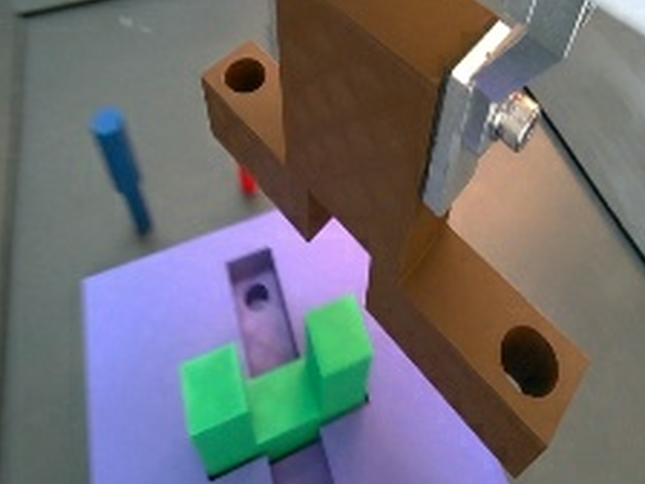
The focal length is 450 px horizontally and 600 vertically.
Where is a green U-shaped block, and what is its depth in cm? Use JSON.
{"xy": [234, 419], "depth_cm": 22.9}
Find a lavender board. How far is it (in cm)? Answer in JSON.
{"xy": [410, 482], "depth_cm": 26.7}
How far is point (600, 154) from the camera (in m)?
0.448
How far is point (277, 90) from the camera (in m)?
0.223
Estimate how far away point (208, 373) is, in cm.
23.7
